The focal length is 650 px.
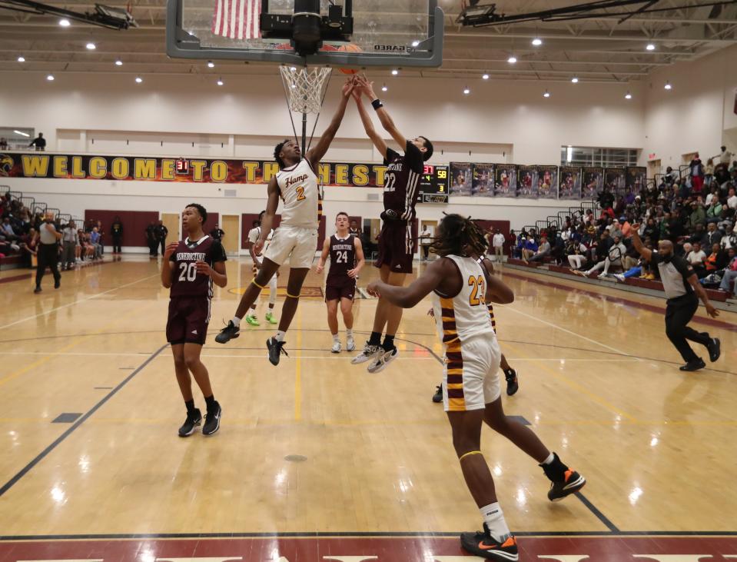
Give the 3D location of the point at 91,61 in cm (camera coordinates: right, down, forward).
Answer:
(-1397, -1106, 3266)

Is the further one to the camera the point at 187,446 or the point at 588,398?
the point at 588,398

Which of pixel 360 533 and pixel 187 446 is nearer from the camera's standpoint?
pixel 360 533

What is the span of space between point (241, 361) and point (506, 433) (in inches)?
207

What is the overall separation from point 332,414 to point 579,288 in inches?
632

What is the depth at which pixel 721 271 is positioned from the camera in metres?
16.3

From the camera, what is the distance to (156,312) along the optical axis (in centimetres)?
1326

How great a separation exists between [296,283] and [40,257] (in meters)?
11.9

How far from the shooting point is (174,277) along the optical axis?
550cm

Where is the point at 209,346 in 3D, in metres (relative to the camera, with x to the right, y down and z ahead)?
(-2.41, 0.99, 9.78)

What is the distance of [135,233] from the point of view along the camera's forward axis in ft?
110

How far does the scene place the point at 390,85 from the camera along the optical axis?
33.2m

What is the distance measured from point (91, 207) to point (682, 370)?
30763mm

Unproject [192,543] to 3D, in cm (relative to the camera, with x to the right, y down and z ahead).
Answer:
(-98, 145, 359)

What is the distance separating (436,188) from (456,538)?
2625 cm

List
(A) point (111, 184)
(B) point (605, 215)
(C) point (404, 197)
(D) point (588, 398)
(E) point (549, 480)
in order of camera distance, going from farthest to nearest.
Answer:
(A) point (111, 184) > (B) point (605, 215) > (D) point (588, 398) > (C) point (404, 197) > (E) point (549, 480)

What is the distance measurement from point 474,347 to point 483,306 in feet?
0.83

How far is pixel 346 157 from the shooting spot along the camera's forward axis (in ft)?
110

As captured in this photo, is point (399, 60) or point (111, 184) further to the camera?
point (111, 184)

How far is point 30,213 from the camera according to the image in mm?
27016

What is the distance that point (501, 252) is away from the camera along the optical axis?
3272 centimetres

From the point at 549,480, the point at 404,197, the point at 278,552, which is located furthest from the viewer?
the point at 404,197

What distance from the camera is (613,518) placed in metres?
4.07
